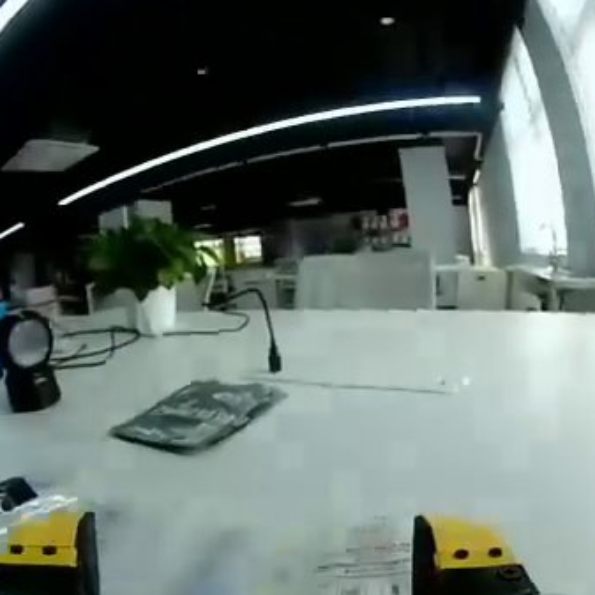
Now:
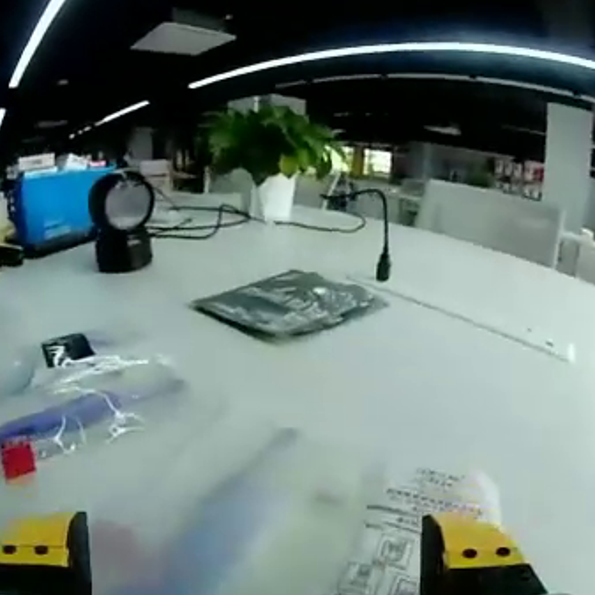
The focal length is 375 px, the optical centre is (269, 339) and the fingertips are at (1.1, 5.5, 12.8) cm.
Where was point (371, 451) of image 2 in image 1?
[307, 525]
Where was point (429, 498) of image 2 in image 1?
[368, 547]
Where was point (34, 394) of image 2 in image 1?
out of view
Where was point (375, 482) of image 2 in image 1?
[317, 549]
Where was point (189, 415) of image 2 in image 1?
[138, 537]
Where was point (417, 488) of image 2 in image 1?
[356, 542]
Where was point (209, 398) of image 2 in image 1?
[151, 518]
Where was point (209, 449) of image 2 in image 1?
[165, 561]
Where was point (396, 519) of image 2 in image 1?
[344, 572]
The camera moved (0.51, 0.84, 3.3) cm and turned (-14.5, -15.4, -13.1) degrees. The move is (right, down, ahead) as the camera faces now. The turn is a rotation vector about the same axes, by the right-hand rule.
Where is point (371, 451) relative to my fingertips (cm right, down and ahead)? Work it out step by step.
Match in image 1: (307, 525)
Lens distortion: too large to triangulate
Depth by eye ≈ 19.2 cm
Right of the camera ≈ 5.5 cm
Down from the camera ≈ 6.1 cm
From the fingertips = (right, down, depth) − fingertips = (5.5, 6.1, 19.2) − (1.1, 5.5, 12.8) = (4.4, 0.6, 6.4) cm
Between the fingers? no
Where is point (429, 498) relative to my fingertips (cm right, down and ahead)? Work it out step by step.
Match in image 1: (368, 547)
Lens distortion: too large to triangulate
Depth by eye ≈ 15.9 cm
Right of the camera ≈ 7.8 cm
Down from the camera ≈ 7.8 cm
From the fingertips = (right, down, depth) − fingertips = (7.8, 7.8, 15.9) − (1.1, 5.5, 12.8) = (6.7, 2.3, 3.1) cm
Between the fingers? no
